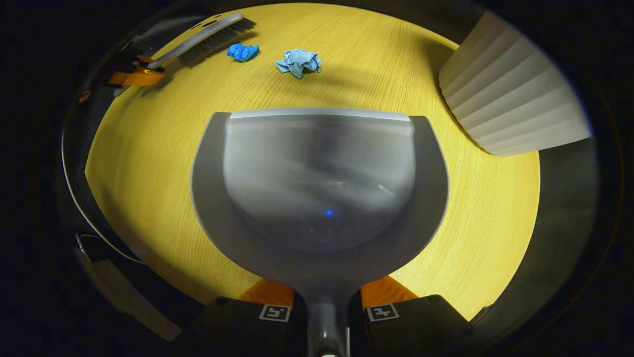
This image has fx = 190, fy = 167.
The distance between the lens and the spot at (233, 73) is 195 mm.
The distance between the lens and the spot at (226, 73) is 196 mm.
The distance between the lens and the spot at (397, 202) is 144 mm.
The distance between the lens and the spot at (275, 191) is 149 mm.
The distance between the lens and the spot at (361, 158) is 152 mm.
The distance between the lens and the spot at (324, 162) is 153 mm.
